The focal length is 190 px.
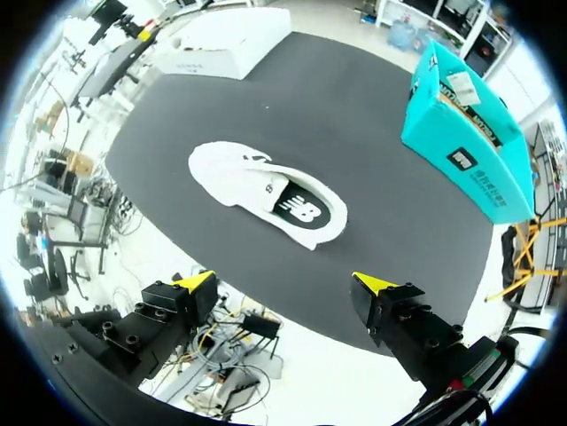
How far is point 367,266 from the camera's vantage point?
301 millimetres

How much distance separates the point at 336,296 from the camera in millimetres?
299

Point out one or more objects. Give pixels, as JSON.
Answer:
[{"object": "shoe", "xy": [267, 190]}]

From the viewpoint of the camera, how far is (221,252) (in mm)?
330

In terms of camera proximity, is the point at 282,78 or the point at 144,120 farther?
the point at 144,120

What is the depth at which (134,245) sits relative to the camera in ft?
3.860

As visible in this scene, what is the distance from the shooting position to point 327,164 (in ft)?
1.095

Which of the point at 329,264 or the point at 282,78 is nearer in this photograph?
the point at 329,264

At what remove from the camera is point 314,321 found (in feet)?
0.969

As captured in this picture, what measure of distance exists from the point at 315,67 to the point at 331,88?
8.6cm

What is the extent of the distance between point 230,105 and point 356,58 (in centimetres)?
37.6

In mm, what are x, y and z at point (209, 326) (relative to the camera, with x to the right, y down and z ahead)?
(-434, 669, 866)

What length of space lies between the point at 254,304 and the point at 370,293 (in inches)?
38.97

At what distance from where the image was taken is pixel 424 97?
0.746 feet

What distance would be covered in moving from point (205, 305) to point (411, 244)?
1.160 feet

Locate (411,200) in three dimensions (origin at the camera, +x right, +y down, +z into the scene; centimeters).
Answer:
(24.9, -1.9, 30.8)

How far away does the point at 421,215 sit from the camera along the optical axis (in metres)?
0.302

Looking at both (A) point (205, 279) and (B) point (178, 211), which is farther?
(B) point (178, 211)
